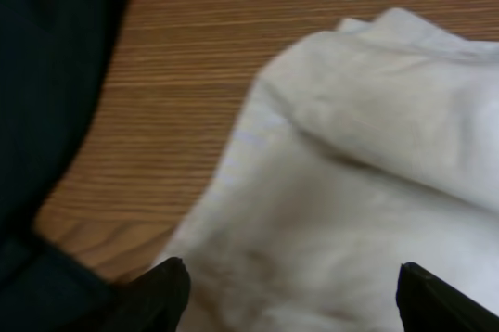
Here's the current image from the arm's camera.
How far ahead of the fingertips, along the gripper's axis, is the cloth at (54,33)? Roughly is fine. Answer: 15 cm
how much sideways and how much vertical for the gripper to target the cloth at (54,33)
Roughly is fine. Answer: Left: 16 cm, then up: 6 cm
